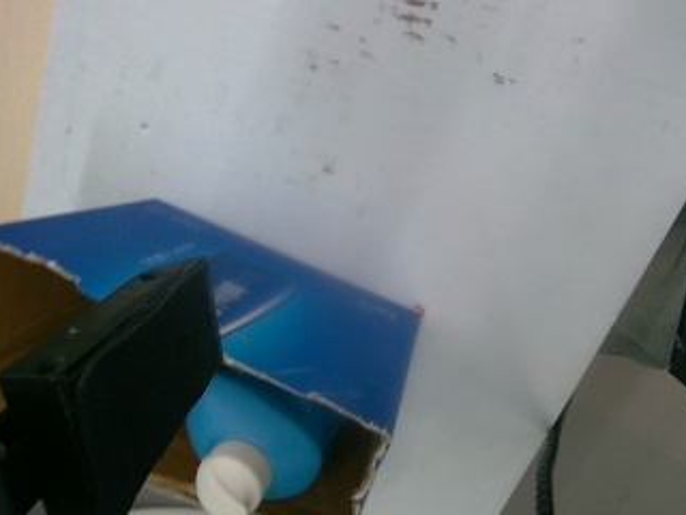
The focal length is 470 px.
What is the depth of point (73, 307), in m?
0.338
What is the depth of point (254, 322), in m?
0.274
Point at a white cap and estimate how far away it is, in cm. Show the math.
Location: (232, 473)
Opposite edges: (198, 477), (271, 477)
Span in pixels = 271 - 198 = 73 px
True span: about 3.3 cm
Depth = focal length * true span / span in pixels = 470 * 3.3 / 73 = 21.2 cm
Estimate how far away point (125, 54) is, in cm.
36.3
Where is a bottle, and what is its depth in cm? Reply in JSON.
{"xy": [260, 432], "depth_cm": 23.2}
